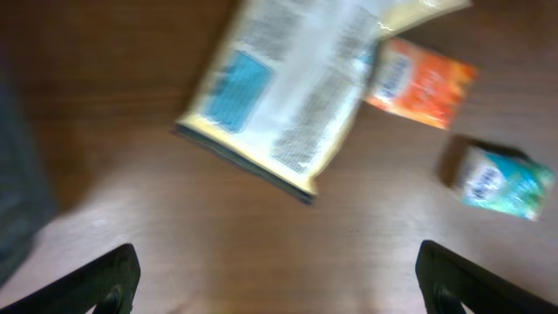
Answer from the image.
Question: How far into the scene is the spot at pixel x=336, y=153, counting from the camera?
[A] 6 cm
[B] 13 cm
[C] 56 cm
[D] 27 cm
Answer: [D]

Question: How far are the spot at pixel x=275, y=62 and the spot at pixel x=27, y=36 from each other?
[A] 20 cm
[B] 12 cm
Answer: [A]

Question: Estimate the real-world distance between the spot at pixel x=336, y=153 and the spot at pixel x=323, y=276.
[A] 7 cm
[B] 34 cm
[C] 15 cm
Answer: [C]

